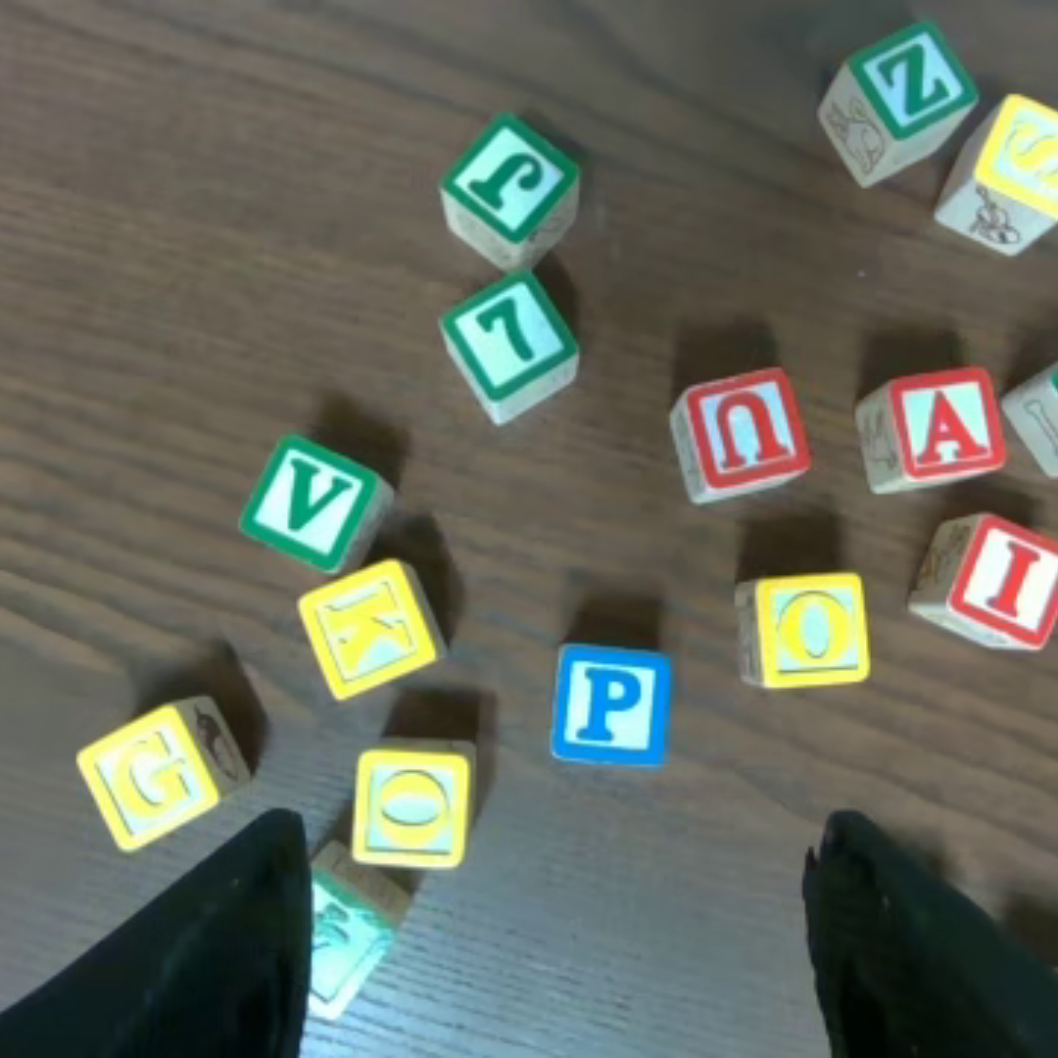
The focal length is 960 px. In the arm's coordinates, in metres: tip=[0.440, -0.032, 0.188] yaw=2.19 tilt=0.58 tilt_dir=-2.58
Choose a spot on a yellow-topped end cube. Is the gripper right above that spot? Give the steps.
Yellow-topped end cube: at (374, 633)
Where the gripper would land: (522, 723)
Offset right in the picture ≈ -0.041 m
Offset up in the picture ≈ 0.025 m
Picture right, in the arm's axes = (cos(yaw), sin(yaw)) = (cos(2.19), sin(2.19)) = (-0.580, 0.814)
Picture up, in the arm's axes = (-sin(yaw), cos(yaw)) = (-0.814, -0.580)
Move = offset right * picture right + offset up * picture up = -0.041 * (-0.580, 0.814) + 0.025 * (-0.814, -0.580) = (0.003, -0.048) m
Goal = tip + move = (0.440, -0.032) + (0.003, -0.048) = (0.443, -0.080) m
Length of the move = sqrt(0.003^2 + (-0.048)^2) = 0.048 m
Lined up (within 0.02 m)? 0.048 >= 0.02, so no
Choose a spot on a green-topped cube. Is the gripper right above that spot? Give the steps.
Green-topped cube: at (509, 342)
Where the gripper would land: (522, 723)
Offset right in the picture ≈ -0.006 m
Offset up in the picture ≈ 0.106 m
Picture right, in the arm's axes = (cos(yaw), sin(yaw)) = (cos(2.19), sin(2.19)) = (-0.580, 0.814)
Picture up, in the arm's axes = (-sin(yaw), cos(yaw)) = (-0.814, -0.580)
Move = offset right * picture right + offset up * picture up = -0.006 * (-0.580, 0.814) + 0.106 * (-0.814, -0.580) = (-0.083, -0.066) m
Goal = tip + move = (0.440, -0.032) + (-0.083, -0.066) = (0.357, -0.098) m
Length of the move = sqrt((-0.083)^2 + (-0.066)^2) = 0.106 m
Lined up (within 0.02 m)? 0.106 >= 0.02, so no
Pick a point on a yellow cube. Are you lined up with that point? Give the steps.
Yellow cube: at (797, 612)
Where the gripper would land: (522, 723)
Offset right in the picture ≈ 0.074 m
Offset up in the picture ≈ 0.032 m
Picture right, in the arm's axes = (cos(yaw), sin(yaw)) = (cos(2.19), sin(2.19)) = (-0.580, 0.814)
Picture up, in the arm's axes = (-sin(yaw), cos(yaw)) = (-0.814, -0.580)
Move = offset right * picture right + offset up * picture up = 0.074 * (-0.580, 0.814) + 0.032 * (-0.814, -0.580) = (-0.069, 0.042) m
Goal = tip + move = (0.440, -0.032) + (-0.069, 0.042) = (0.371, 0.010) m
Length of the move = sqrt((-0.069)^2 + 0.042^2) = 0.081 m
Lined up (within 0.02 m)? 0.081 >= 0.02, so no
